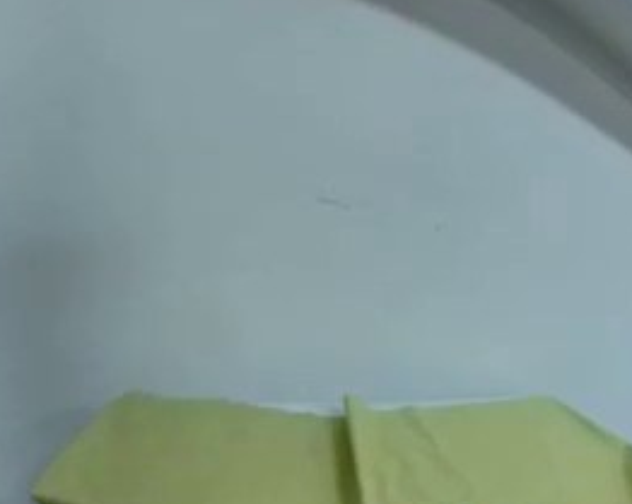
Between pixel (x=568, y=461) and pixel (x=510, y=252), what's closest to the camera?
pixel (x=568, y=461)
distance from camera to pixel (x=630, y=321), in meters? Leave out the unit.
0.701
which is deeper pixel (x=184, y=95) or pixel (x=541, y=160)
pixel (x=541, y=160)
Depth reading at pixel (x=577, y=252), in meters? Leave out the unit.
0.631
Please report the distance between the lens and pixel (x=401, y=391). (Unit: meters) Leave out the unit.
0.632
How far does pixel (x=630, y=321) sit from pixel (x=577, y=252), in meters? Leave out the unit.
0.331
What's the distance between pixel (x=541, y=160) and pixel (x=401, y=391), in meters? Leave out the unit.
0.505
